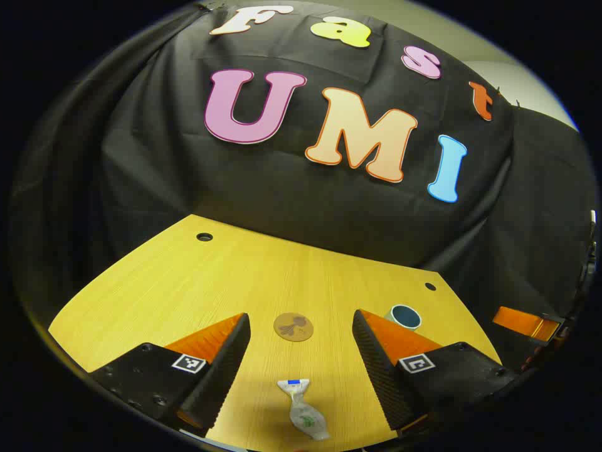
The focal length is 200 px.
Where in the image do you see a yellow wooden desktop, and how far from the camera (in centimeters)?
(165, 289), 35.6 centimeters

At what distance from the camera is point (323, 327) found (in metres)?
0.383

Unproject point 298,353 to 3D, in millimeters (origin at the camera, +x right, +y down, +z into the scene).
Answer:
(-6, 269, 303)

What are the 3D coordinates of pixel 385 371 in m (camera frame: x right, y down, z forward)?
(0.040, 0.079, 0.065)

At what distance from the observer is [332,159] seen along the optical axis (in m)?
0.601

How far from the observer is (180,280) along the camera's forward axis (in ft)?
1.315

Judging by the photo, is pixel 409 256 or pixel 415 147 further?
pixel 409 256

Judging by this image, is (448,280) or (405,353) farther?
(448,280)

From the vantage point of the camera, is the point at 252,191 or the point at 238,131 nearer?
the point at 238,131

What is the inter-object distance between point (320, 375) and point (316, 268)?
0.386 metres

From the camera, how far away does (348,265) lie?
0.683m

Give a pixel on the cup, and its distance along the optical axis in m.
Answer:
[405, 316], 0.357 m

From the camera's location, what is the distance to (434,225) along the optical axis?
674mm

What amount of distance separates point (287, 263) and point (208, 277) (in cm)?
24.4

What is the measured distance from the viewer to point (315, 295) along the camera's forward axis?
1.603ft

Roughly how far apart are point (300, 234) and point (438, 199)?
55.5 cm

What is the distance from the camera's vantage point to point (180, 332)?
27.0 cm

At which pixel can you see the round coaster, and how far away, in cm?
[293, 327], 36.6 cm

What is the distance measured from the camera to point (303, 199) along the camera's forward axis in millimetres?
668

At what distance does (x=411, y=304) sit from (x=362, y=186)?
1.535ft

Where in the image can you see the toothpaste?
[303, 407]
